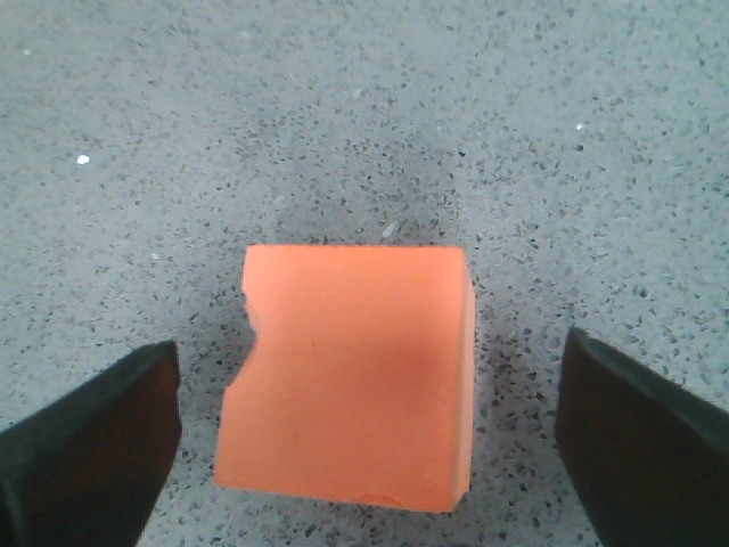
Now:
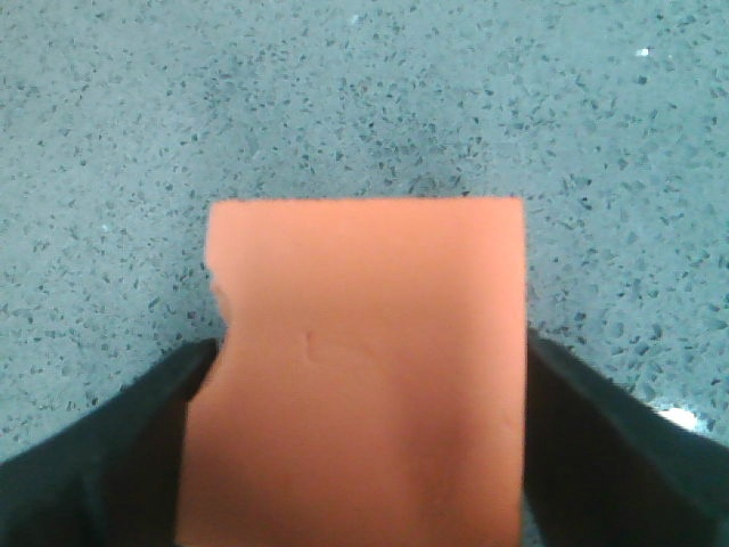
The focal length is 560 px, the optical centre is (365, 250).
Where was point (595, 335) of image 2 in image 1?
[538, 346]
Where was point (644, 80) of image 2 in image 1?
[581, 147]
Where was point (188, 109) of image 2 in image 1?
[223, 161]
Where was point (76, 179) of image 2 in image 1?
[131, 216]
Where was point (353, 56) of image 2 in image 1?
[356, 122]
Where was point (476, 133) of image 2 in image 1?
[451, 186]
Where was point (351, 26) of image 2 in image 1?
[355, 98]
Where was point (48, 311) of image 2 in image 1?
[107, 322]
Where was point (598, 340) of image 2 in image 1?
[540, 350]
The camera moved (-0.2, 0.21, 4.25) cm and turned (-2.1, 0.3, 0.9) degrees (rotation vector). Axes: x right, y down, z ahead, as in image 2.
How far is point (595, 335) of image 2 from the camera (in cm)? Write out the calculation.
Match in image 1: (538, 346)
Lens distortion: small
With the camera's turn undone = (538, 346) rotated by (2.1, -0.3, -0.9) degrees = (535, 322)
Parallax in x = 535 - 595 = -60 px
Pixels from centre = 535 - 365 = 170 px
Depth = (focal length * move right - pixels from centre * move ahead) / parallax = (560 * (-0.2) - 170 * 4.25) / (-60) = (-112 - 722.5) / (-60) = -834.5 / (-60) = 13.9 cm
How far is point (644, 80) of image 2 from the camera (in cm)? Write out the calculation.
Match in image 1: (581, 147)
Lens distortion: small
With the camera's turn undone = (581, 147) rotated by (2.1, -0.3, -0.9) degrees = (577, 122)
Parallax in x = 577 - 644 = -67 px
Pixels from centre = 577 - 365 = 212 px
Depth = (focal length * move right - pixels from centre * move ahead) / parallax = (560 * (-0.2) - 212 * 4.25) / (-67) = (-112 - 901) / (-67) = -1013 / (-67) = 15.1 cm
